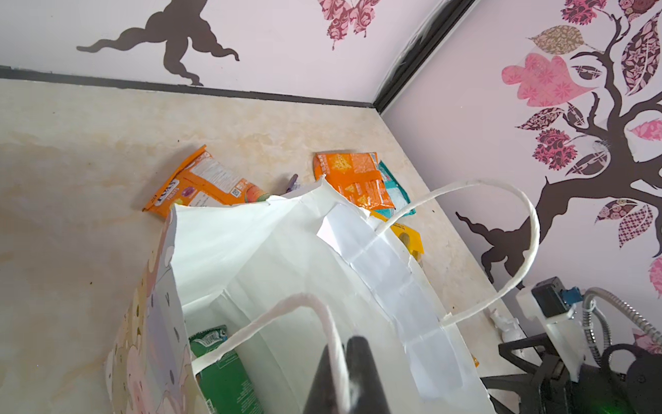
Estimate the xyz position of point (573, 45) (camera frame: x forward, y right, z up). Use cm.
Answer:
(66.8, 51.5, 31.9)

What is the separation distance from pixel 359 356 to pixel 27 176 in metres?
0.468

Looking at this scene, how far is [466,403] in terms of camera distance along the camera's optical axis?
227 millimetres

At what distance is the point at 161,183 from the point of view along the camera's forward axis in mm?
479

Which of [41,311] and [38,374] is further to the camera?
[41,311]

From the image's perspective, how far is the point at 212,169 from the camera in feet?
1.634

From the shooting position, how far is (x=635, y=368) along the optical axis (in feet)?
0.987

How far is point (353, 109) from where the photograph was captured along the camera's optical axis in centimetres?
89.1

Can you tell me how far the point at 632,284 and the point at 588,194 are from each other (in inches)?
7.24

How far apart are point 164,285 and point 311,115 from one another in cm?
64.1

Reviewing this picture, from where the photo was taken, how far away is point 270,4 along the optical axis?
588 millimetres

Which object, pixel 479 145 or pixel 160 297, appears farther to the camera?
pixel 479 145

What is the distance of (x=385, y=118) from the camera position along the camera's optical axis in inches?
40.09

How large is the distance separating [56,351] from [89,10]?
40.3cm

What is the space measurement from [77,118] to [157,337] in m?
0.409

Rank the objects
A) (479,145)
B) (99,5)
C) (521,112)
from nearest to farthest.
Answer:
1. (99,5)
2. (521,112)
3. (479,145)

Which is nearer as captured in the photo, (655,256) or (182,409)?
(182,409)

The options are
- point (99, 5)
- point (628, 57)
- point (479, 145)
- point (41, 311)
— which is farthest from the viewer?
point (479, 145)

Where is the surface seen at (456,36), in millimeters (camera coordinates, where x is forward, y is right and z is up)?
(829, 327, 416)

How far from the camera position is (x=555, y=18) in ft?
2.233

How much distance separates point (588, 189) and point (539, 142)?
0.133m

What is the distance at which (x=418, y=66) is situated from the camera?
90.1 centimetres

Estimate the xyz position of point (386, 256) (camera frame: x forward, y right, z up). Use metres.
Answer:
(0.266, 0.044, -0.034)
